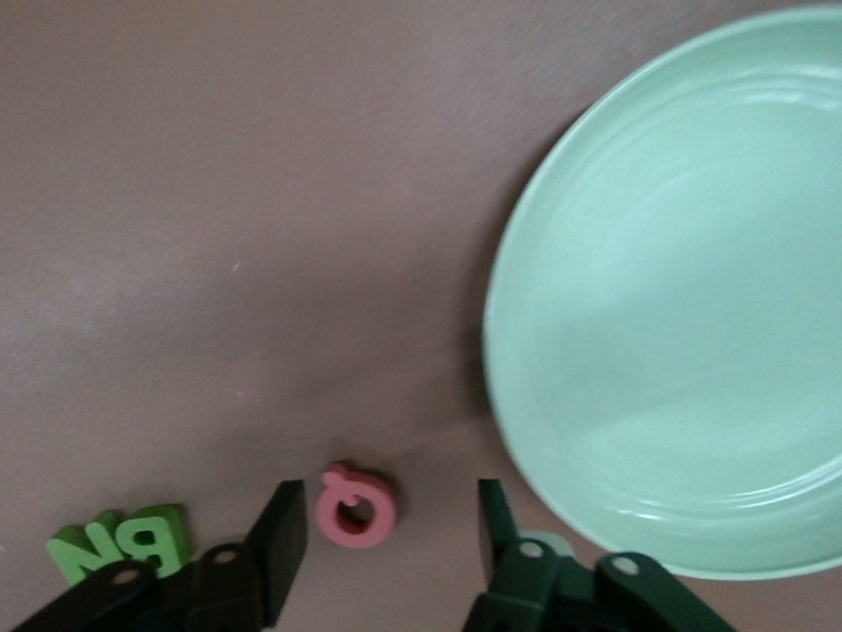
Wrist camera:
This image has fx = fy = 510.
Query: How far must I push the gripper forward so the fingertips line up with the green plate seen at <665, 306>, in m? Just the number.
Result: 0.034
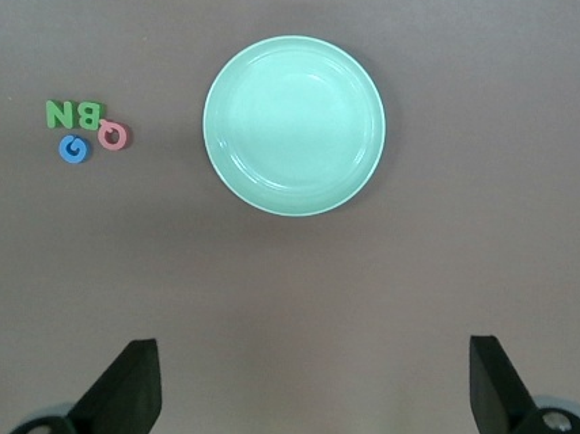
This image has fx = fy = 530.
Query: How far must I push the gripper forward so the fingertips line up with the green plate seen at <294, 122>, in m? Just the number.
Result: 0.438
